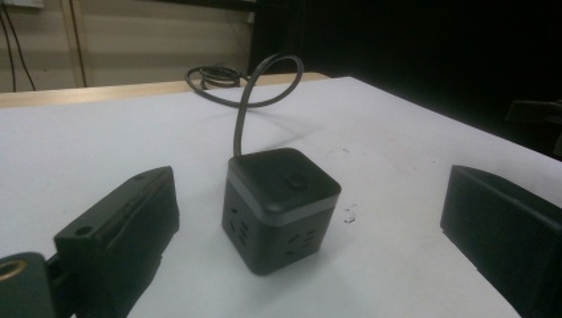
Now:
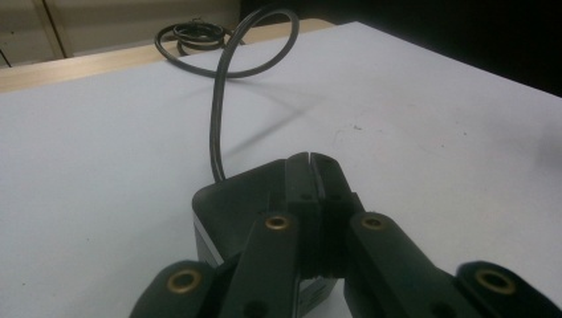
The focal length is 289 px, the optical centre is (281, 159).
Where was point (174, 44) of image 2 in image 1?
[198, 81]
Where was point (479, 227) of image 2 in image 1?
[438, 223]
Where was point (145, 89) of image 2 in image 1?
[178, 109]
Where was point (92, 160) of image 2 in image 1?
[139, 153]
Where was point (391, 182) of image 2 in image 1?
[370, 188]
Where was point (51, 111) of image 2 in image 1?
[107, 118]
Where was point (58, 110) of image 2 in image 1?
[113, 118]
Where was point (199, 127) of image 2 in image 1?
[220, 139]
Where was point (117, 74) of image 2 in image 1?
[156, 98]
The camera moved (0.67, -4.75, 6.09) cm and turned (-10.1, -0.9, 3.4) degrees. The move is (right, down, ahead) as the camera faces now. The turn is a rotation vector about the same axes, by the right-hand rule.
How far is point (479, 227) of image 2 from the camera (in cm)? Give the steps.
Match in image 1: (438, 223)
Lens distortion: small
Without the rotation = (438, 223) rotated by (10.1, 0.9, -3.4) degrees = (443, 162)
Parallax in y = 162 - 227 = -65 px
Pixels from centre = 162 - 159 = 3 px
Depth = (focal length * move down - pixels from centre * move ahead) / parallax = (289 * (-4.75) - 3 * 6.09) / (-65) = (-1372.75 - 18.27) / (-65) = -1391.02 / (-65) = 21.4 cm
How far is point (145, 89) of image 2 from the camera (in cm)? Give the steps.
Match in image 1: (178, 109)
Lens distortion: small
Without the rotation = (178, 109) rotated by (10.1, 0.9, -3.4) degrees = (174, 61)
Parallax in x = 174 - 145 = 29 px
Pixels from centre = 174 - 281 = -107 px
Depth = (focal length * move right - pixels from centre * move ahead) / parallax = (289 * 0.67 - (-107) * 6.09) / 29 = (193.63 - (-651.63)) / 29 = 845.26 / 29 = 29.1 cm
